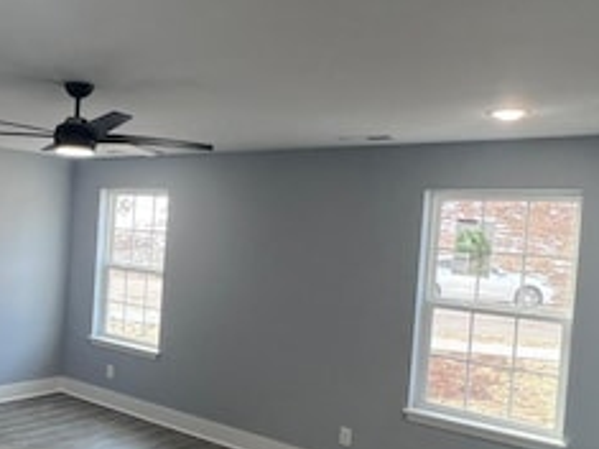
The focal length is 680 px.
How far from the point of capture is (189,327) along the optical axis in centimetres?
590

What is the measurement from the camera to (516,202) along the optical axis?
15.9 ft

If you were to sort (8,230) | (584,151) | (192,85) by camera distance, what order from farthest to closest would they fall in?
1. (8,230)
2. (584,151)
3. (192,85)

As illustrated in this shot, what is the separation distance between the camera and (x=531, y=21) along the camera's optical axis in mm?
2342

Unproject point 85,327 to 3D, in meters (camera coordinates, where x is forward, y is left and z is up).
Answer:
(6.50, 2.14, -1.03)

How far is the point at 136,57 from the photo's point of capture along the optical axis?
2.74 meters

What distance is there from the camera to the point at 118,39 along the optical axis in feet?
8.16

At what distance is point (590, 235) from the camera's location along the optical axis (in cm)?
448

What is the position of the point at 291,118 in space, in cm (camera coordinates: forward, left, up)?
(409, 8, 61)

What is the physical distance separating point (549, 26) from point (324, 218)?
3039 millimetres

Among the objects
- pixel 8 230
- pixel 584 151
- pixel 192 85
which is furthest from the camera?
pixel 8 230

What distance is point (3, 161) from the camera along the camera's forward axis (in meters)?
5.88

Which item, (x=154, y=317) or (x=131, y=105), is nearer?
(x=131, y=105)

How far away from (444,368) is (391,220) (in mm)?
1061

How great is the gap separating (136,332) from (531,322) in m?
3.41

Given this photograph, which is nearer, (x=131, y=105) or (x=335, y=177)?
(x=131, y=105)

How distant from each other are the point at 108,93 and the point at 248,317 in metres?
2.67

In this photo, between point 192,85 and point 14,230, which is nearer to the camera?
point 192,85

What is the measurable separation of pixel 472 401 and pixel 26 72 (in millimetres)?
3529

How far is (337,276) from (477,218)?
1.02 meters

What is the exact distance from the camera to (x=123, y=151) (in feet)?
18.6

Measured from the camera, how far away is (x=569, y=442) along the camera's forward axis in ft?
14.6

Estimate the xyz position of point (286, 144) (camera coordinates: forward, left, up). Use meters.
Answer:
(5.24, 0.14, 0.59)
